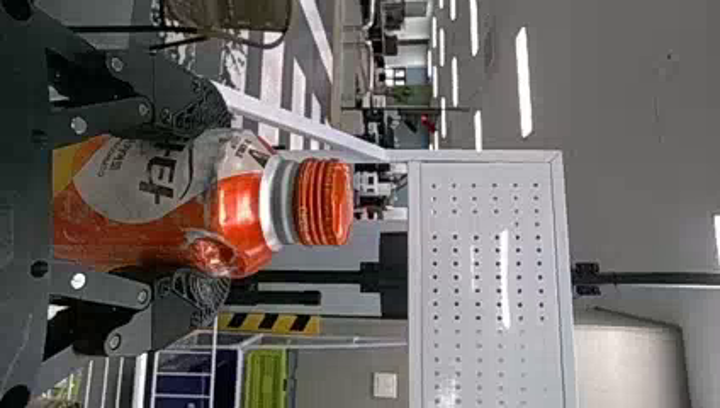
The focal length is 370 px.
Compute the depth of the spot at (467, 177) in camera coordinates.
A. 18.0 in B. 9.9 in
A
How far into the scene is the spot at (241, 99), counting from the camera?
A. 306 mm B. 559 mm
A
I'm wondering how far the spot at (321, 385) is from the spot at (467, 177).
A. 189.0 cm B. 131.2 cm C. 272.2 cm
A
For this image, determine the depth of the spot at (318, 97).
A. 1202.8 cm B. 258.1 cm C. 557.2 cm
C
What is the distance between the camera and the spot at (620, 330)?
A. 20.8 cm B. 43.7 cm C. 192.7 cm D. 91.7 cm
C
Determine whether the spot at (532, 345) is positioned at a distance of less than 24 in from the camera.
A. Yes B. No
A
